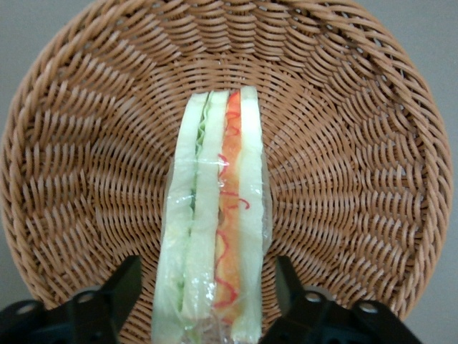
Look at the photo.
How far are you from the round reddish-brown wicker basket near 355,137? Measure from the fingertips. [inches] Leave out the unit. 5.6
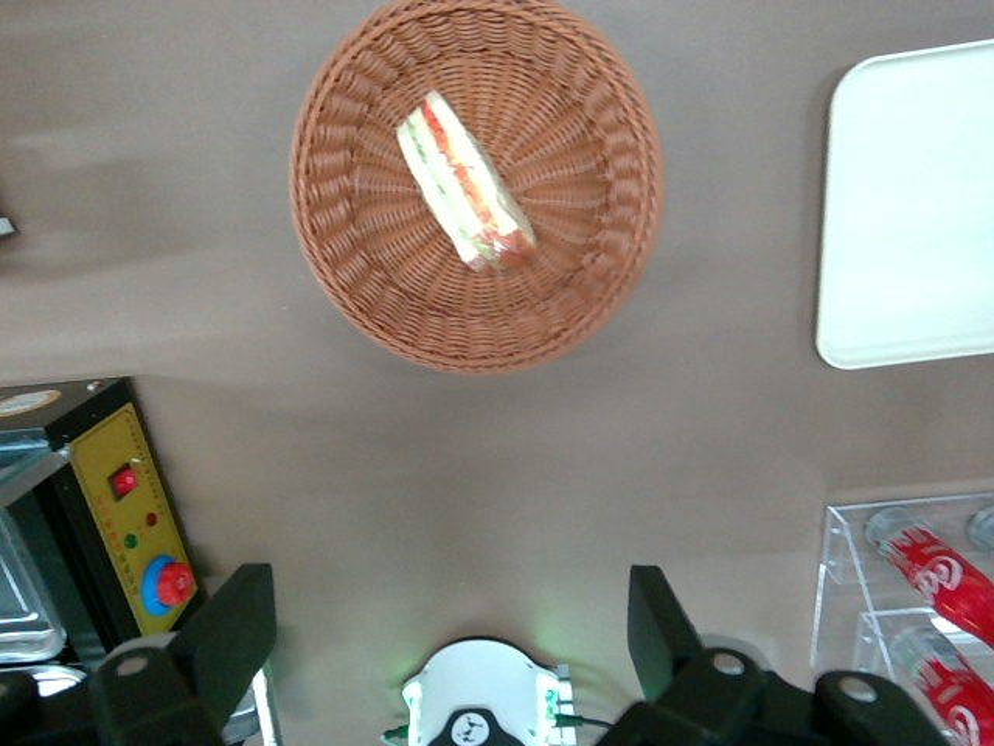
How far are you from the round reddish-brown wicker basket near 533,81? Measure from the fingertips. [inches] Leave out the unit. 17.1
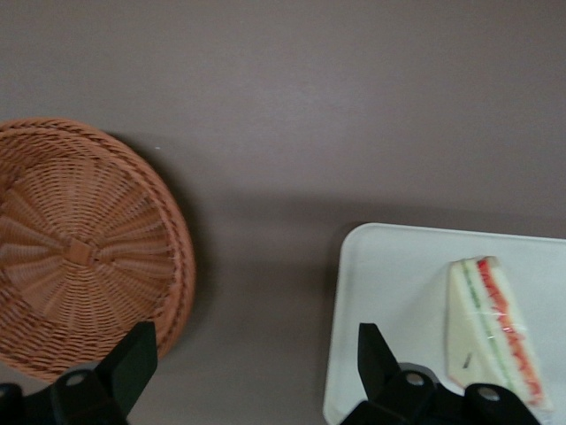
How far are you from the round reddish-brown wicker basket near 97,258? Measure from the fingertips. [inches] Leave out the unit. 12.3
